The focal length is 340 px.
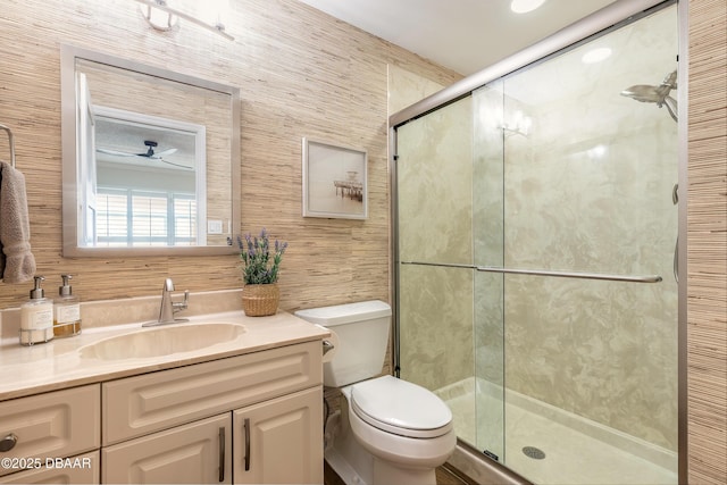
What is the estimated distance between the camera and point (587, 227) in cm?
175

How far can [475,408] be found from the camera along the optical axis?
71.1 inches

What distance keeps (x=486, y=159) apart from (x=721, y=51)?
93 cm

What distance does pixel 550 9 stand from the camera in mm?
1717

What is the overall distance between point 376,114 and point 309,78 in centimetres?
44

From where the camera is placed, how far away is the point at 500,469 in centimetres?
144

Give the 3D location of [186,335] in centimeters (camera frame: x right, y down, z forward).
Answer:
(-65, 34, 124)

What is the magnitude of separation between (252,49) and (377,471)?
6.19 feet

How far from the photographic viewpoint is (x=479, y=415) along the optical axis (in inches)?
67.8

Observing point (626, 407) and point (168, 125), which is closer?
point (168, 125)

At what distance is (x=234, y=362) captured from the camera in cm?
96

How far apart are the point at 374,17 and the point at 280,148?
0.89 m

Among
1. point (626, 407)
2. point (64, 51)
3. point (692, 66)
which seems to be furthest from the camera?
point (626, 407)

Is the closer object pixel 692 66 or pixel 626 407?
pixel 692 66

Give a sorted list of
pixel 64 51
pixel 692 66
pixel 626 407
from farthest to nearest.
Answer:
pixel 626 407, pixel 64 51, pixel 692 66

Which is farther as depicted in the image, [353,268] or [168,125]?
[353,268]

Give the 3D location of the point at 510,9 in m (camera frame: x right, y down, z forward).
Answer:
(0.75, -1.19, 1.71)

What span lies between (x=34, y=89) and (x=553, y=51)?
183 cm

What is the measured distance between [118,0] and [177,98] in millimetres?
369

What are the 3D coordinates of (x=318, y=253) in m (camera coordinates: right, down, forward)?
(-0.23, 0.06, 1.72)

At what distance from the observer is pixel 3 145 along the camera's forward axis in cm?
109

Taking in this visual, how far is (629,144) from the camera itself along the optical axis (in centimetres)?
153

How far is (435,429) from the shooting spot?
1.14 metres
